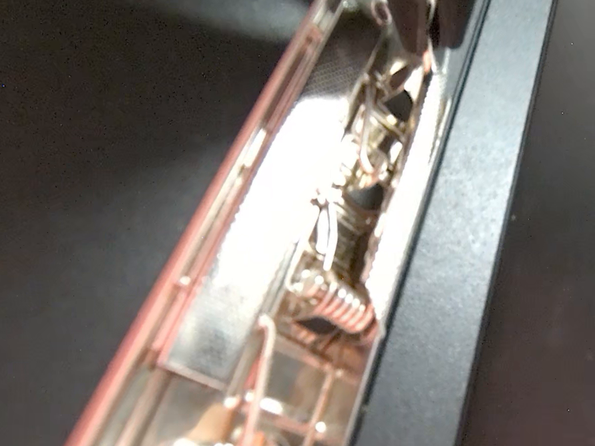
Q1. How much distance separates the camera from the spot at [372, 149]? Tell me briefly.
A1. Depth: 9.1 centimetres.

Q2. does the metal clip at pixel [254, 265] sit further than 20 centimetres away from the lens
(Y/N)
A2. N

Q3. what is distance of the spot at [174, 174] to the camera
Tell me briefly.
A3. Estimated at 7.7 centimetres.

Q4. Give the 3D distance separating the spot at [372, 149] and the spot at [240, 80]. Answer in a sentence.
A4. That's roughly 2.6 centimetres.

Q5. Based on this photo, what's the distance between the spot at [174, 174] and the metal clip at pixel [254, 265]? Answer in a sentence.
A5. My estimate is 1.7 centimetres.

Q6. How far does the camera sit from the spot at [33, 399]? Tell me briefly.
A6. 6.3 centimetres from the camera.

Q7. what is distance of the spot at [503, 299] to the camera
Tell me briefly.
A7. Somewhere near 8.8 centimetres.

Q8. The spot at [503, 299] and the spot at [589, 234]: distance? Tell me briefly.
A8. Around 2.2 centimetres, point to point.

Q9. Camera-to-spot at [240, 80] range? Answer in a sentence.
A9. I'd say 8.5 centimetres.

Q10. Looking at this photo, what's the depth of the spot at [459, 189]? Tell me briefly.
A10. About 9.6 centimetres from the camera.

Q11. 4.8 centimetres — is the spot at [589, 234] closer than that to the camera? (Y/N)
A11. N

